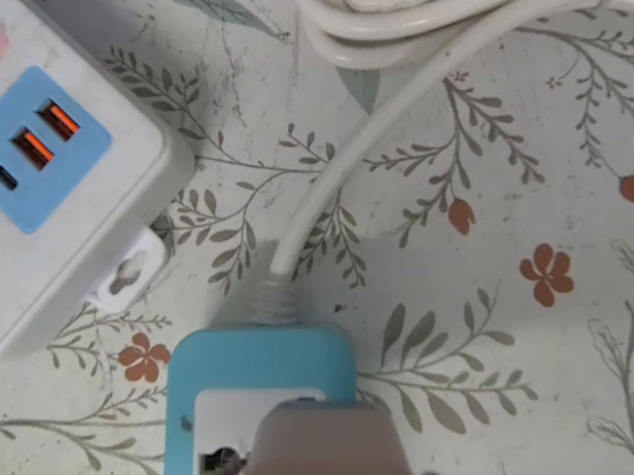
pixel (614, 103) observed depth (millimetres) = 186
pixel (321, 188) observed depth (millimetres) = 179
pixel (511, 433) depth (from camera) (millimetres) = 178
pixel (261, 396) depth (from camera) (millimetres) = 153
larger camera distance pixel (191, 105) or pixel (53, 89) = pixel (191, 105)
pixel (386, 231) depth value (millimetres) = 185
